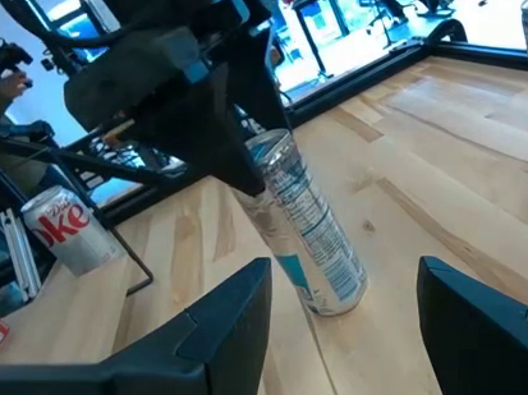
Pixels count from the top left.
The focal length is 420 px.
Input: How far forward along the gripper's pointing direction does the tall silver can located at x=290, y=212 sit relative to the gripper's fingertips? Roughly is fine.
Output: 0.14 meters
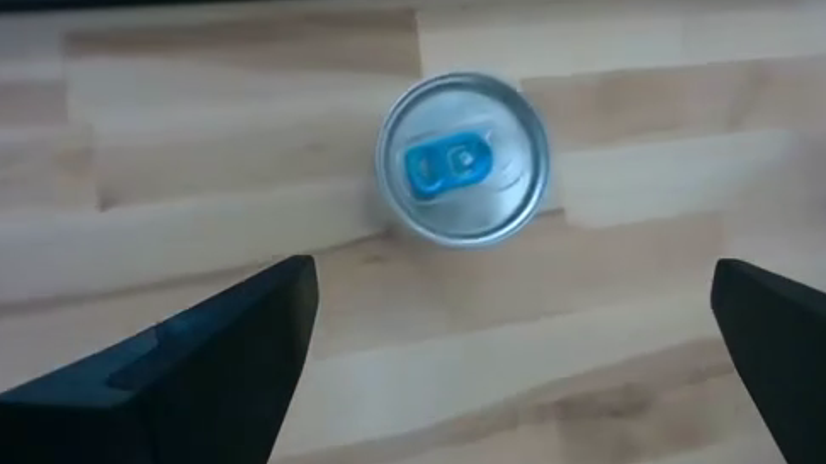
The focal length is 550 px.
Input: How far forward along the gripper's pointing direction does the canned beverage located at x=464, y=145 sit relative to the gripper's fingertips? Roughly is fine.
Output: 0.06 meters
